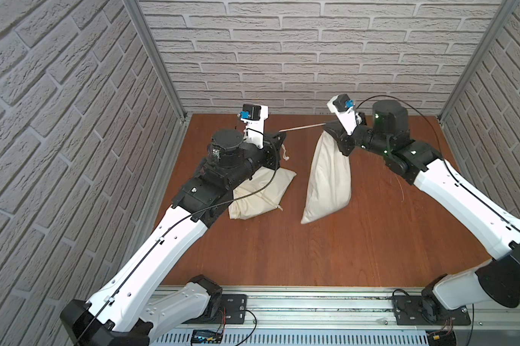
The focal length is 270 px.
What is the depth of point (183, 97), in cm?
119.4
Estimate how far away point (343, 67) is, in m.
1.09
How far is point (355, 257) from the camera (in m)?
0.85
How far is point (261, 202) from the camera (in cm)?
91.0
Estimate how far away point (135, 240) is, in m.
0.93
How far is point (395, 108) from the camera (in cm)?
55.7
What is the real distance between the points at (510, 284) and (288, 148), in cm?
48.5
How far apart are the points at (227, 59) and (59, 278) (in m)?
0.81
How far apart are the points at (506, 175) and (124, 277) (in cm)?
105.1
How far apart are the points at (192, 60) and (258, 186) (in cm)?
55.7
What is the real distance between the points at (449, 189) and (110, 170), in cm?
87.1
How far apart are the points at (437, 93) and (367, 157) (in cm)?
42.6
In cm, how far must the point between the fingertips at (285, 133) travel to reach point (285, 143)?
2.8
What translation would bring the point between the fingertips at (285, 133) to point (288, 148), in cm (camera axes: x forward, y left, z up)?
1.7, -0.7, -3.8
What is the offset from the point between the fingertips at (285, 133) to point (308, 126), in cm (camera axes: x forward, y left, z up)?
2.7, -5.7, 1.8
